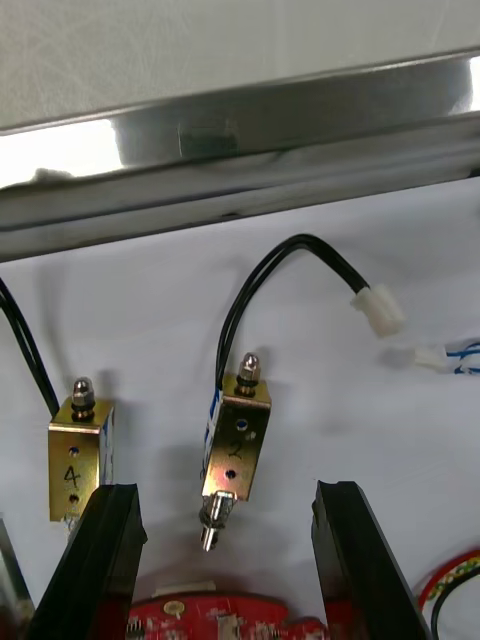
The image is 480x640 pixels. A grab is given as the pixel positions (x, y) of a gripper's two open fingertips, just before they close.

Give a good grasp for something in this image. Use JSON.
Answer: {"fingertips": [[166, 441], [289, 459]]}

